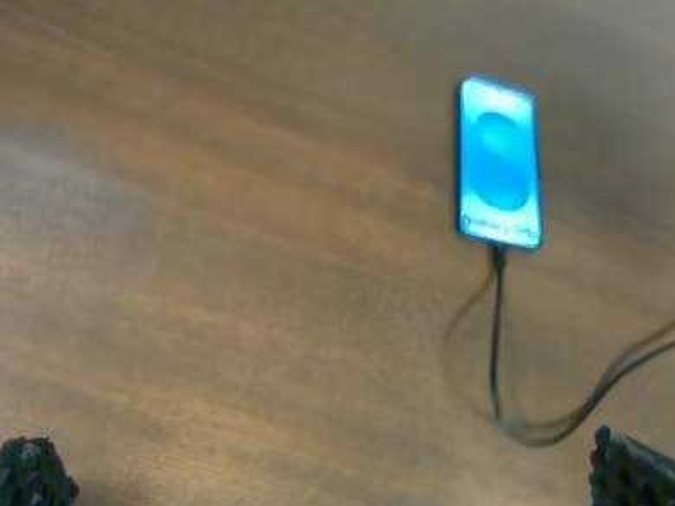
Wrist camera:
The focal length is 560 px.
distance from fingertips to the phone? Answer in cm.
The fingertips are 43.8 centimetres from the phone.

